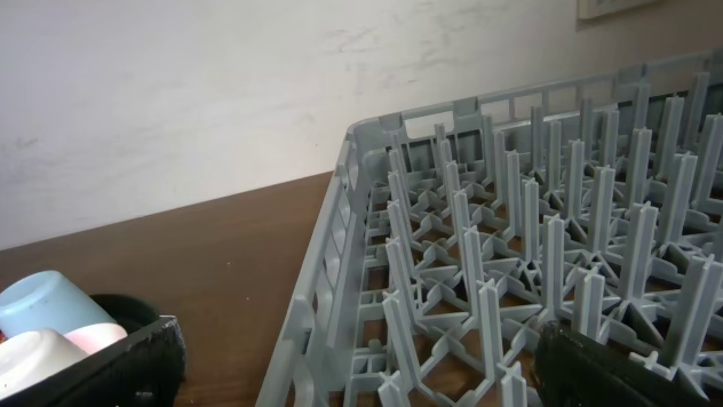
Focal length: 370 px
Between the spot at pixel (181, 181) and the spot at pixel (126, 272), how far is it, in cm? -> 19
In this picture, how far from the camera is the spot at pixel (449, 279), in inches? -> 13
